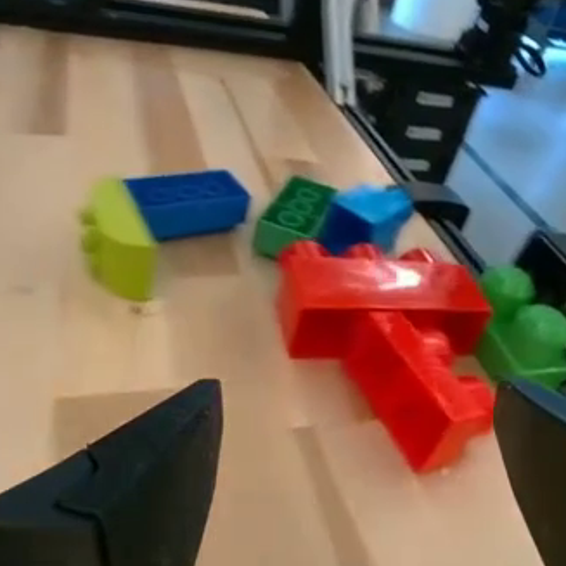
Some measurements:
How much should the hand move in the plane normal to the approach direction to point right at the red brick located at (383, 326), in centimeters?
1.8 cm to the right, 3.4 cm down
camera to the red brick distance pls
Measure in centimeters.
24.0 cm
